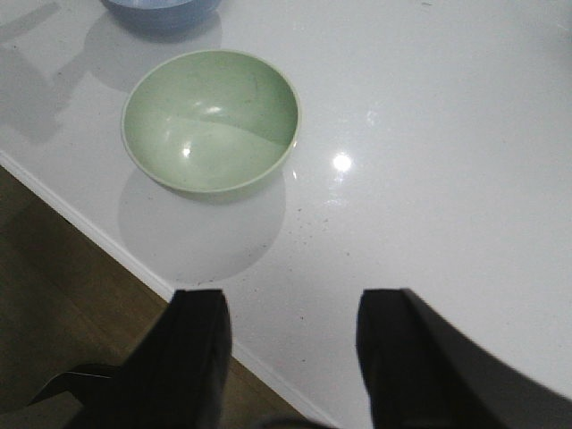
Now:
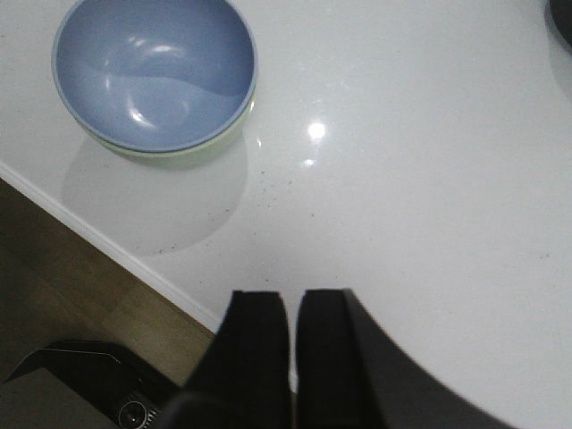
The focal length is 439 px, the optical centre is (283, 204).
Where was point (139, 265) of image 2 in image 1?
hidden
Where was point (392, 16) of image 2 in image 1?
[428, 62]
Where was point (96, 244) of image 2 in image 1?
[139, 275]
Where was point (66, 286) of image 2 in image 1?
[93, 310]
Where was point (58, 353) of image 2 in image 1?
[82, 377]
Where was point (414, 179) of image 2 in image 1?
[449, 222]
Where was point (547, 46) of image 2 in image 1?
out of view
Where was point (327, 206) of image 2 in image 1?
[362, 245]
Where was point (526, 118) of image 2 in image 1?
[563, 165]
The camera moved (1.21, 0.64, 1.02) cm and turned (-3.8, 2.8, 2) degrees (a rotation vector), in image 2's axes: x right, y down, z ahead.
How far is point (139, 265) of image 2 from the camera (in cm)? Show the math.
Match in image 1: hidden, so can't triangulate
Estimated depth ≈ 31.9 cm
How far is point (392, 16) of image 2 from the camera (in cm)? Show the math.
Match in image 1: (428, 62)
Lens distortion: small
With the camera's turn undone = (428, 62) rotated by (3.8, -2.8, -2) degrees = (402, 27)
Parallax in y = 27 - 16 = 11 px
Pixels from centre = 27 - 204 = -177 px
Depth = (focal length · move down - pixels from centre · move ahead) / parallax = (439 · 0.64 - (-177) · 1.02) / 11 = (280.96 - (-180.54)) / 11 = 461.5 / 11 = 42.0 cm
